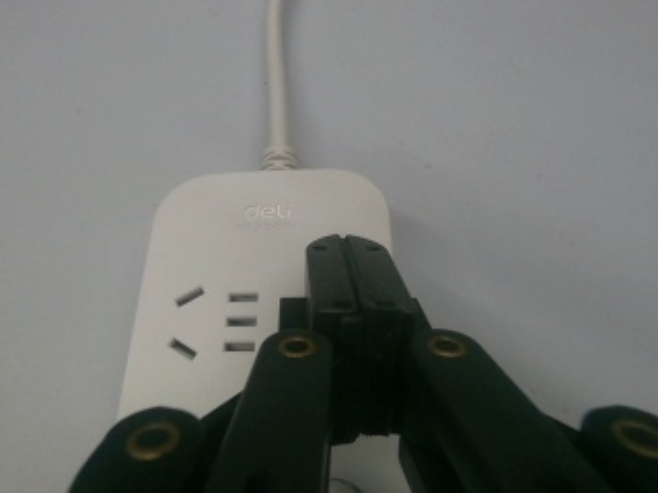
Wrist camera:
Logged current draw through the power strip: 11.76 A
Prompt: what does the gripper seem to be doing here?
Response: Possibly reaching for the power strip

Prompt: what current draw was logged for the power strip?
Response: The logged current draw was 11.76 A.

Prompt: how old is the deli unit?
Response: Can't tell from the photo

Prompt: Nearer to camera: the point at 184,294, or the point at 441,302?
Response: the point at 184,294

Prompt: which is deeper the point at 354,436 or the point at 149,335
Response: the point at 149,335

Prompt: How far off is the point at 513,97 from whoever took this picture in mm?
Response: 189 mm

Prompt: Give the depth of the white power strip at 256,298 relative to the camera. (Unit: mm)
Response: 114 mm

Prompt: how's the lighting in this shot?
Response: Dim and a bit flat

